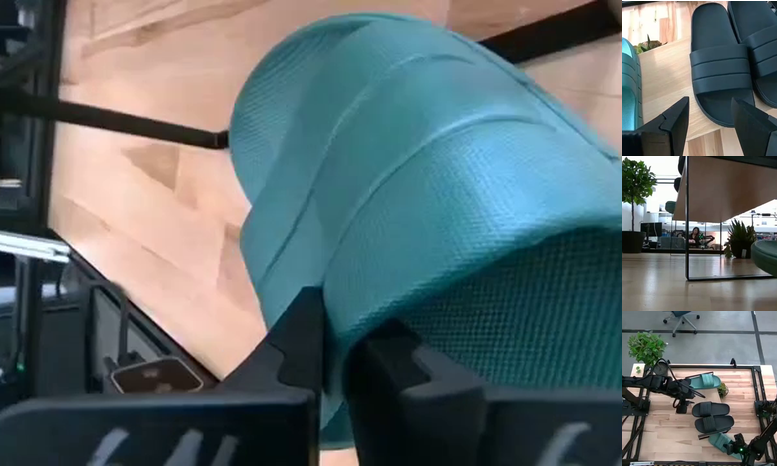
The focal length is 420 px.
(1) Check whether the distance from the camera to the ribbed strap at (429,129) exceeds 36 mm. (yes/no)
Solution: Yes
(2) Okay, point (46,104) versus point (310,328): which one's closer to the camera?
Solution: point (310,328)
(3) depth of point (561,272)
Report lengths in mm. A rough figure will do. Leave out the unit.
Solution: 98
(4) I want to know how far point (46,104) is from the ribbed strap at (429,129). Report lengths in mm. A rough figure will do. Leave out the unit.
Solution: 180
